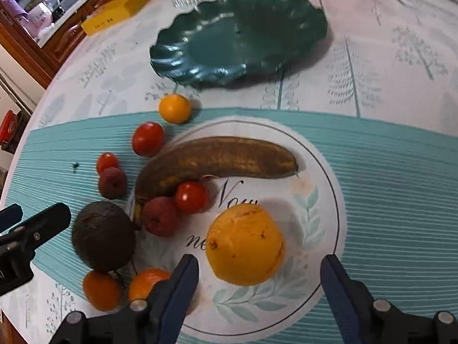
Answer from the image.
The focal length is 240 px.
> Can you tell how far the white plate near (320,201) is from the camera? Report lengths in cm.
18.9
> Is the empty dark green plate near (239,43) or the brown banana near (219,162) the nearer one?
brown banana
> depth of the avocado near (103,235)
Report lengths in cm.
15.2
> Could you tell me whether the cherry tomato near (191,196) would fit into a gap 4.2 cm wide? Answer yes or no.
yes
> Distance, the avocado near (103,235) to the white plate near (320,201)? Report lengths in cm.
17.6
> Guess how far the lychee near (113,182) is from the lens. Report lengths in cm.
19.7
